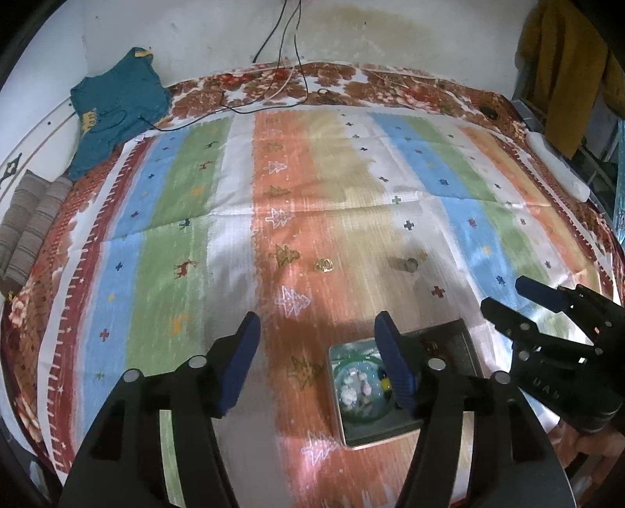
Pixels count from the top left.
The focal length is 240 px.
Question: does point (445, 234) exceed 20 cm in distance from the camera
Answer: Yes.

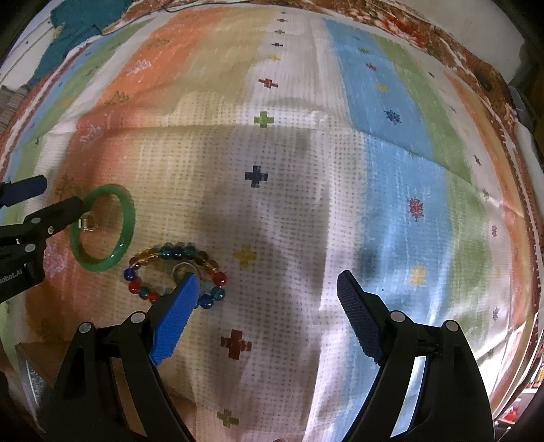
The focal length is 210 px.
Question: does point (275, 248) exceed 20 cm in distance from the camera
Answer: No.

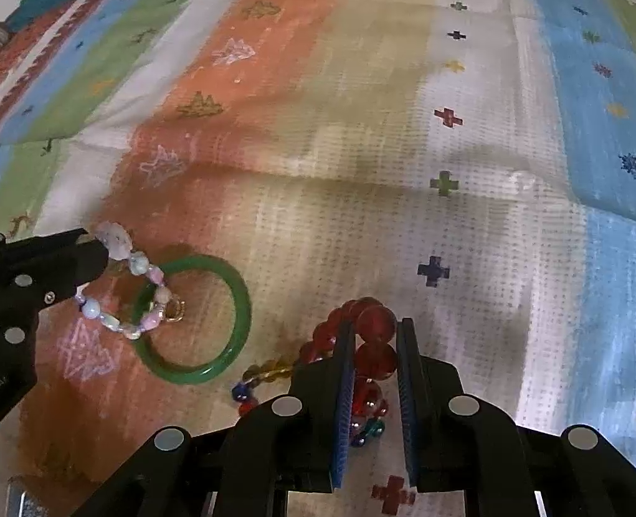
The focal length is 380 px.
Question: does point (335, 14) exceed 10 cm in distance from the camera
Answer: Yes.

